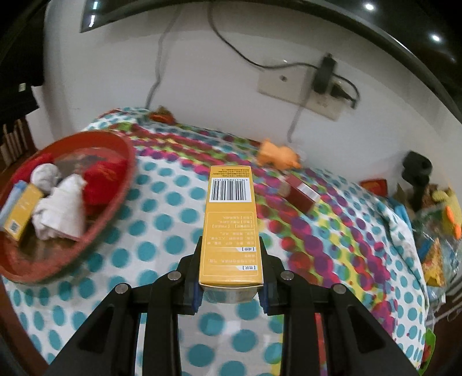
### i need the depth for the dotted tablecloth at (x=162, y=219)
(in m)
0.206 meters

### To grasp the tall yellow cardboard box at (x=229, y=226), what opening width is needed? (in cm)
2.8 centimeters

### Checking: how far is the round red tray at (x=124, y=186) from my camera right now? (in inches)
7.1 inches

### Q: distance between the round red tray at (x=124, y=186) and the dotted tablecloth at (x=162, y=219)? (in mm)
62 millimeters

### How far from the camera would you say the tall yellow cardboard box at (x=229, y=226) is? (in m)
0.091 meters

